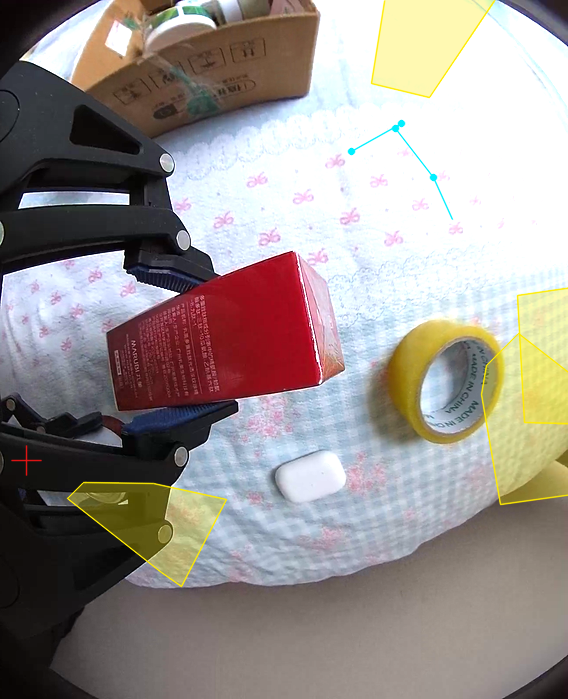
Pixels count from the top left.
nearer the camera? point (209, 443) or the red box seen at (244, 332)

The red box seen at (244, 332)

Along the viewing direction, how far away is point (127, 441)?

Around 66 mm

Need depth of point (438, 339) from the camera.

Around 168 mm

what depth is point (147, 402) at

Around 102 mm

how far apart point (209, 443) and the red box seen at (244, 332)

Around 163 mm

